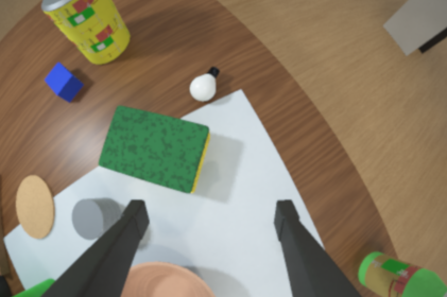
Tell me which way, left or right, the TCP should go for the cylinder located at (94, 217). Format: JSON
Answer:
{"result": "left"}
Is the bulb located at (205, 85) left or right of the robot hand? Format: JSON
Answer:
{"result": "left"}
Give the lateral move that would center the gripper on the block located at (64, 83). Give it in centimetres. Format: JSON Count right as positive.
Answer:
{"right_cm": -19}
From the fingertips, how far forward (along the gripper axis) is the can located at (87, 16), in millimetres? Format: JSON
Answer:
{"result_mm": 99}
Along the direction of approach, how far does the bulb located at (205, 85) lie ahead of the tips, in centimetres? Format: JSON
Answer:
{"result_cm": 13}
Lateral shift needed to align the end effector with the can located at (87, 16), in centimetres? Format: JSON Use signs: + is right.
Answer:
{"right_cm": -13}
